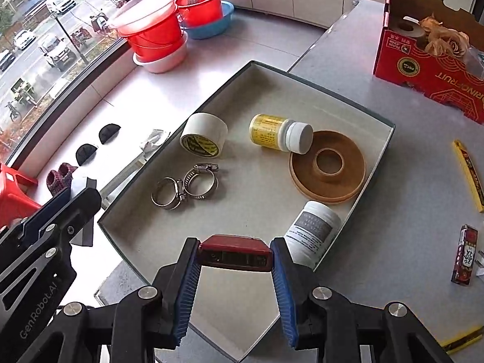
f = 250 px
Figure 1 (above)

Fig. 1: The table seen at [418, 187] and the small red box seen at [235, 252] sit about 9.6 inches from each other.
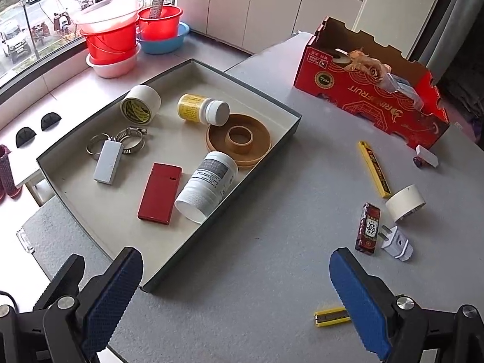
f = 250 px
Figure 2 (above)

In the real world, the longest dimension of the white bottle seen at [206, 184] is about 3.0 inches.
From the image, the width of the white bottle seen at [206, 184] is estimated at 1.6 inches.
